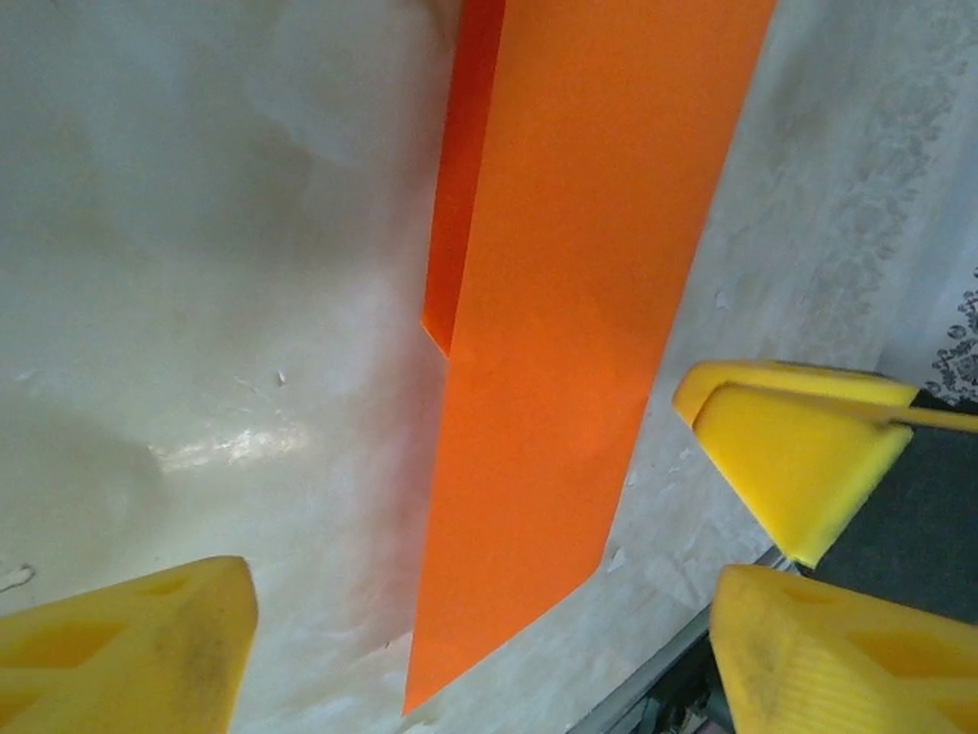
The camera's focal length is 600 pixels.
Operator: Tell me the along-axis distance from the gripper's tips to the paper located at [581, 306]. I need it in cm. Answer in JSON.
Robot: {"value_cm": 7.1}
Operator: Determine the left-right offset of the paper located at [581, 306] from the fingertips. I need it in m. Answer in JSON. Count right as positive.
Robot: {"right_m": 0.024}
